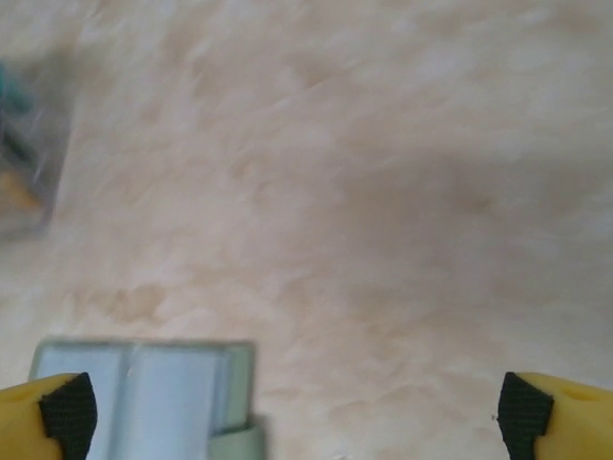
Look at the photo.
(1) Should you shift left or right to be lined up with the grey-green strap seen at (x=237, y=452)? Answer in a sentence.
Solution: The grey-green strap seen at (x=237, y=452) is positioned to the gripper's left.
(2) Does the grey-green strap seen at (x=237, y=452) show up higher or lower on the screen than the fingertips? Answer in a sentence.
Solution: The grey-green strap seen at (x=237, y=452) is lower in the frame.
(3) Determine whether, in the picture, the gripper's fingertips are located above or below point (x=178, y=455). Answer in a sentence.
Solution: In the picture, the gripper's fingertips are above point (x=178, y=455).
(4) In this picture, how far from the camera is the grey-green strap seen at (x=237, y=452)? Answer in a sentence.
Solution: The distance from the camera to the grey-green strap seen at (x=237, y=452) is 22.3cm.
